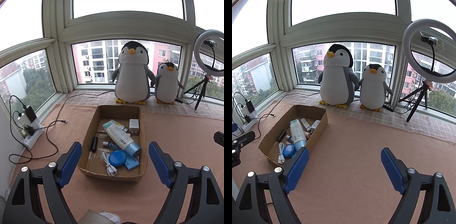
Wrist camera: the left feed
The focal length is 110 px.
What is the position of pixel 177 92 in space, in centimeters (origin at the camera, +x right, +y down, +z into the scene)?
(39.8, -12.0, 54.6)

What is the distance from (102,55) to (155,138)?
0.516 m

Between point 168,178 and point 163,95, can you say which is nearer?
point 168,178

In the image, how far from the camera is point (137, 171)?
25.9cm

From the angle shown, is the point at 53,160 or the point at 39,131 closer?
the point at 53,160

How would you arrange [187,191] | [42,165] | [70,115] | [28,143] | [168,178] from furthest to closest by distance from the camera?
[70,115] > [28,143] > [42,165] > [187,191] > [168,178]

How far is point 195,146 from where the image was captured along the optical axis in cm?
29.3

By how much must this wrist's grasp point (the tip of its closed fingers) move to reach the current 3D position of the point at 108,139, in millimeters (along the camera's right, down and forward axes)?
(-16, 57, 228)

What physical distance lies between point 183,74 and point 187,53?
0.126 m

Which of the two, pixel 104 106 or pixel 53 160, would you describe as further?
pixel 104 106

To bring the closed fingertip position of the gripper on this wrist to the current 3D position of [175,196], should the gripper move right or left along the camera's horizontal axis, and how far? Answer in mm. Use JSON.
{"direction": "right", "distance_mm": 32}

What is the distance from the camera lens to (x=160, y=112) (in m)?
0.458

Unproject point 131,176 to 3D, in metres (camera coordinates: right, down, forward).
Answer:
(0.054, 0.175, 0.250)

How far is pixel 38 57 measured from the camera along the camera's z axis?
427 millimetres

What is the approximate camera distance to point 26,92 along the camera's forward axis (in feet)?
1.304

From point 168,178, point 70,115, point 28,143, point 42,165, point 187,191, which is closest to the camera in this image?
point 168,178

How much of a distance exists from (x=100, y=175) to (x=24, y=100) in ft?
1.620

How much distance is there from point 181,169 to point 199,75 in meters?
0.693

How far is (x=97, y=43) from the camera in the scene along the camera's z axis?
0.508 meters

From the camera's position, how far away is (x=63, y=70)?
1.899 feet

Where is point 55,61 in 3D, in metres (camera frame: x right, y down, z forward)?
(-0.340, -0.301, 0.516)

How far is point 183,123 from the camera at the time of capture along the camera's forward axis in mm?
395

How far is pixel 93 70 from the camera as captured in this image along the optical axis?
62.7cm

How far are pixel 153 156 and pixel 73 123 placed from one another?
401mm

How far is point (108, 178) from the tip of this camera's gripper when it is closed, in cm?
16.5

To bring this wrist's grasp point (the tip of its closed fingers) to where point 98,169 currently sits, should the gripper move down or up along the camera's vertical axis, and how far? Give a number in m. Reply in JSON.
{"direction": "down", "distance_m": 0.127}

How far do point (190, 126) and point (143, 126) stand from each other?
25.1 centimetres
